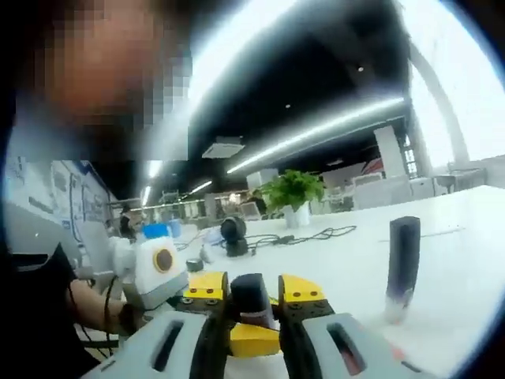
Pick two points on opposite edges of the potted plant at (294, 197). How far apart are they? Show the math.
True size ≈ 27.8 cm
Edge pixels: (276, 210), (321, 181)
Size in the image = √((321 − 276)² + (210 − 181)²) = 54 px
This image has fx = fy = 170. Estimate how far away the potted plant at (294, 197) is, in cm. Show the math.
Depth = focal length × true size / size in the image = 170 × 27.8 / 54 = 87.5 cm
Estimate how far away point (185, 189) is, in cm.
504.4
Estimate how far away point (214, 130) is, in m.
3.22
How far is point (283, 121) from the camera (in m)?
3.31
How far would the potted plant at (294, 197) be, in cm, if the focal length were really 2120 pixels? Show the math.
Depth = focal length × true size / size in the image = 2120 × 27.8 / 54 = 1091.4 cm
